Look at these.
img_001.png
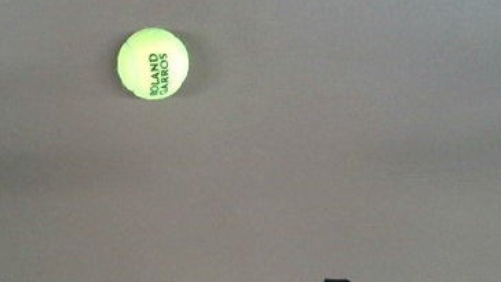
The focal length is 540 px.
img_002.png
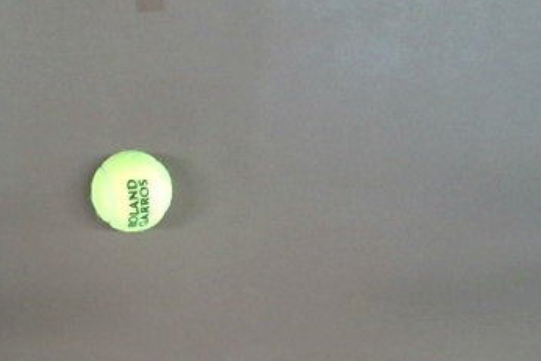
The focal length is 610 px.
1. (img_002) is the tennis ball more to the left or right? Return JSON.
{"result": "left"}
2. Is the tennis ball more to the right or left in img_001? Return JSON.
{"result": "left"}
